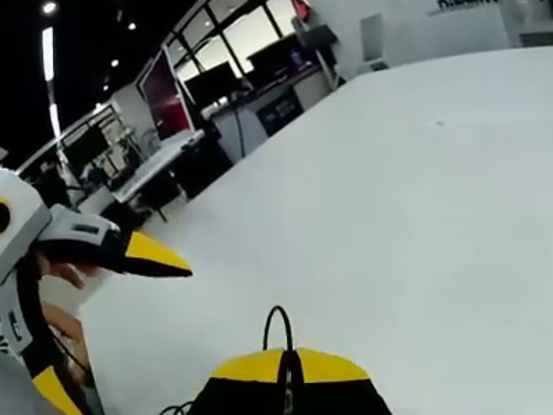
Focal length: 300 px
point column 392, row 405 depth estimate ... 14.0 centimeters
farther object (point column 438, row 70 | point column 94, row 244) ... point column 438, row 70
estimated depth of point column 353, row 202 ... 34.8 centimeters
depth reading for point column 130, row 95 ... 459.3 centimeters
point column 438, row 70 / point column 94, row 244 distance ... 88.0 centimeters
shallower of point column 49, row 151 and point column 330, row 77 ... point column 330, row 77
spatial distance point column 353, row 202 to point column 49, row 151 ... 562.2 centimeters
direct distance point column 130, row 95–point column 330, row 77 ... 393.3 centimeters
